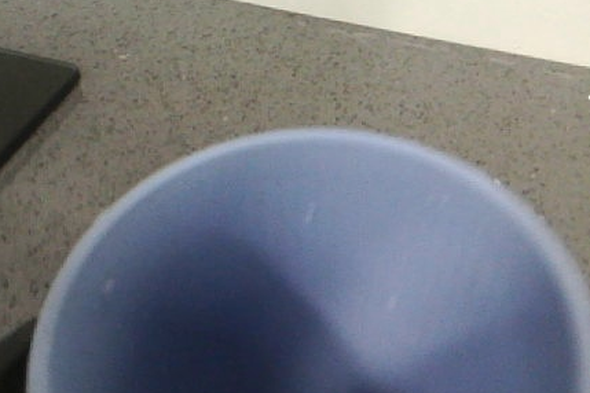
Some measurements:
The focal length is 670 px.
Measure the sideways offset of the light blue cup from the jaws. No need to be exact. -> Right: 2 millimeters
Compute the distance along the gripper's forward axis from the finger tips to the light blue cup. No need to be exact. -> 16 millimeters
